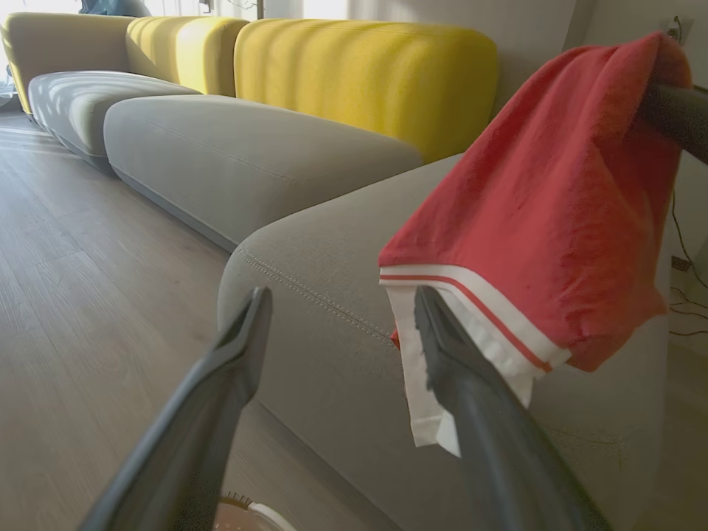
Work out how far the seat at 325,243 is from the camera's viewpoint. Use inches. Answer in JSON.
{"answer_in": 20.2}
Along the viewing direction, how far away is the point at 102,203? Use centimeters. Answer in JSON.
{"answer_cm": 139.5}
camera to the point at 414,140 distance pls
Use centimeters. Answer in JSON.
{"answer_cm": 115.3}
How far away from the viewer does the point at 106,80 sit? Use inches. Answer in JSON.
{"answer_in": 66.2}
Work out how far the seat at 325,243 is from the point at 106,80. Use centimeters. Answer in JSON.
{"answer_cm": 187.0}
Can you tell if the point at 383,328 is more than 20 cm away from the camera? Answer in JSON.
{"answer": true}
